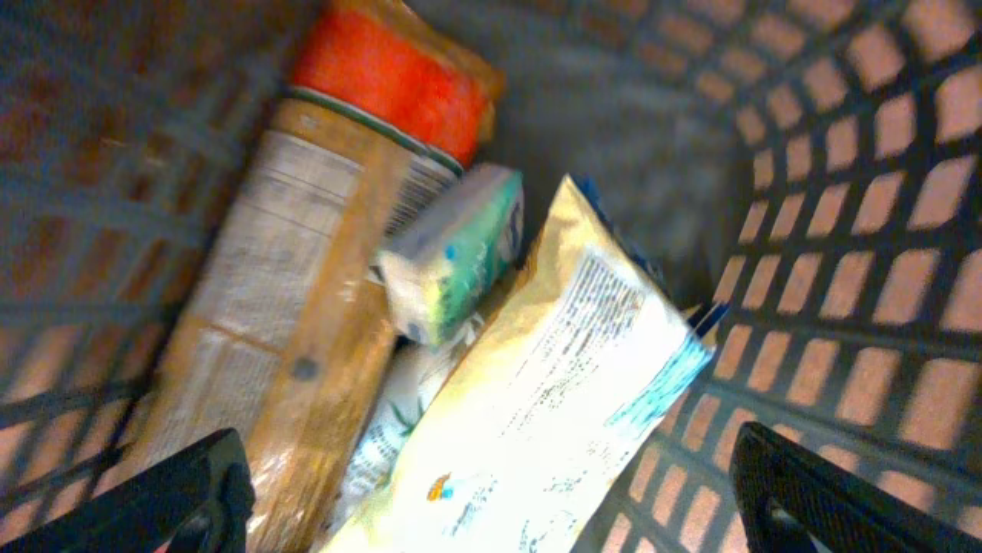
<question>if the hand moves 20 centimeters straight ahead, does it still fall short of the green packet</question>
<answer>No.</answer>
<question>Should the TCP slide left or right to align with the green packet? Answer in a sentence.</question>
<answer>In this image, the green packet sits on the gripper's left.</answer>
